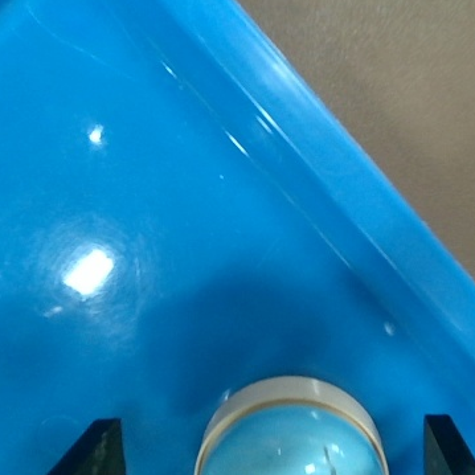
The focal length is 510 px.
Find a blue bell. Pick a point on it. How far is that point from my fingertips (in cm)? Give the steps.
Where the fingertips would meet: at (273, 426), depth: about 16.4 cm
Blue bell: at (291, 470), depth: about 14.1 cm
Ahead = object depth - fingertip depth = 14.1 - 16.4 = -2.3 cm
Right of the fingertips: about 0.7 cm
Down from the fingertips: about 0.4 cm
Total distance = sqrt(ahead^2 + right^2 + down^2) = sqrt((-2.3)^2 + 0.7^2 + 0.4^2) = 2.4 cm
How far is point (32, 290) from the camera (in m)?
0.166
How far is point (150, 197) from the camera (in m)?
0.163
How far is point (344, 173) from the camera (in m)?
0.136
